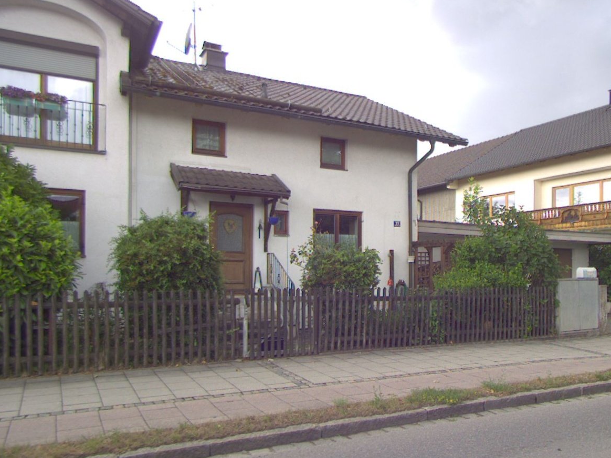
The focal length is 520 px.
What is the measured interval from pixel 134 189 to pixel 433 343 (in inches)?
274

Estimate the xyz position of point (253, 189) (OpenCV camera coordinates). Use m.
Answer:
(-1.12, -0.82, 11.57)

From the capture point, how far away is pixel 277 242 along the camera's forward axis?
41.6ft

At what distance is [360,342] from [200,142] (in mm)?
6258

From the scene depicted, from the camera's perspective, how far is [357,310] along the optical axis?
856cm

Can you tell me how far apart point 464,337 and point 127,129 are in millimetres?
8016

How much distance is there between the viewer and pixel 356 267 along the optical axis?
28.1ft

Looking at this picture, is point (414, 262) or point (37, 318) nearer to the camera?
point (37, 318)

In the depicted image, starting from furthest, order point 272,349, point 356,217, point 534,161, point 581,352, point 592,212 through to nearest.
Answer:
point 534,161 → point 592,212 → point 356,217 → point 581,352 → point 272,349

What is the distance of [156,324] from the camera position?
288 inches

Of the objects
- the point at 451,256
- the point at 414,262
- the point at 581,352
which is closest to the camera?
the point at 581,352

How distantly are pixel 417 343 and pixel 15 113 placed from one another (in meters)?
8.83

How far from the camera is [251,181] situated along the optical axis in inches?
459

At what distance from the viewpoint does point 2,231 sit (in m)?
6.63

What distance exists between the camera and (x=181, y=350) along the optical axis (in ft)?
24.3

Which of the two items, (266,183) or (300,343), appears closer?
(300,343)

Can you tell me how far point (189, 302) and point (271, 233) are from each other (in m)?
5.03

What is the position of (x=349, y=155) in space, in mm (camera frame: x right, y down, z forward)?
(1176, -1842, 13636)

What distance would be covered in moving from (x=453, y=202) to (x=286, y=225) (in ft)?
67.4

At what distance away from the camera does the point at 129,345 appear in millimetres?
7154

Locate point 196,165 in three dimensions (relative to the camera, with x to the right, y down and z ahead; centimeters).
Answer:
(-239, -134, 1177)

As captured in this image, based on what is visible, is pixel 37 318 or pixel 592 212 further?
pixel 592 212

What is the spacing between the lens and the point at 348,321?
845cm
